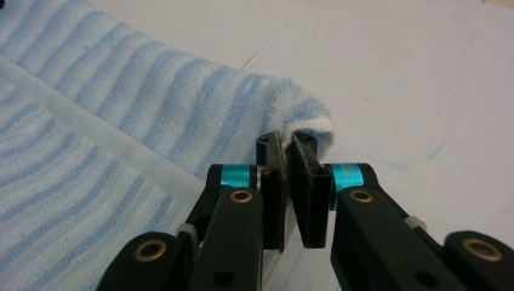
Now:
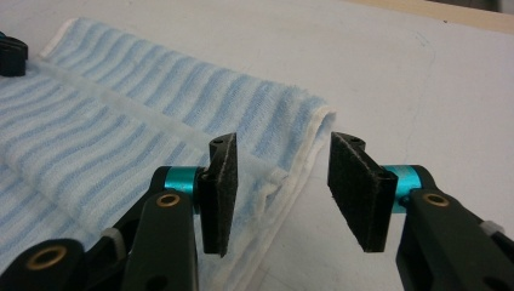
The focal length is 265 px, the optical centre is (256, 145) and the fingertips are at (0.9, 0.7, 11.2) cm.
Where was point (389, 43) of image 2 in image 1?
[425, 20]
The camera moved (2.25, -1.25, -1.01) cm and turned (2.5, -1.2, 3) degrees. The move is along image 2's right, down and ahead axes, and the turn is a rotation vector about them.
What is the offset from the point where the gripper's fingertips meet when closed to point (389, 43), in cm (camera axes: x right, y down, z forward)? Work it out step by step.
Match in image 1: (425, 20)
Lens distortion: small
Without the rotation = (425, 20) rotated by (-2.5, 1.2, -3) degrees = (423, 24)
Shift in x = 423 - 389 = 34 px
Pixels from centre = 423 - 256 = 167 px
Depth = (focal length * move right - pixels from centre * move ahead) / shift = (265 * 2.25 - 167 * (-1.01)) / 34 = (596.25 - (-168.67)) / 34 = 764.92 / 34 = 22.5 cm
Right of the camera: about 11.4 cm
Down from the camera: about -8.8 cm
From the fingertips = (right, down, depth) - fingertips = (11.4, -8.8, 22.5) - (0.9, 0.7, 11.2) = (10.5, -9.5, 11.3) cm
Between the fingers? no
